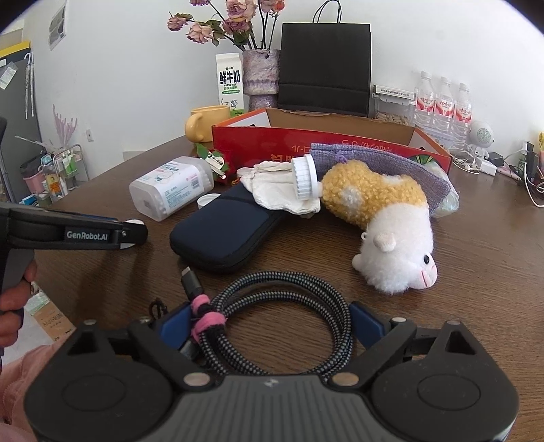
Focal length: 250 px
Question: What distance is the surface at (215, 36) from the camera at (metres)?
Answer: 0.528 metres

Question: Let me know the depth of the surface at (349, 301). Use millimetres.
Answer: 168 millimetres

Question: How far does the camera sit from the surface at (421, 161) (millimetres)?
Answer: 259 millimetres

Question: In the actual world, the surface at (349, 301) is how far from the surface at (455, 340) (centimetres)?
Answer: 9.9 centimetres

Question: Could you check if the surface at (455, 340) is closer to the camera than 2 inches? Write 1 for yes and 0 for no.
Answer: 0

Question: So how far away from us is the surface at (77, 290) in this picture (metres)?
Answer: 0.171 metres

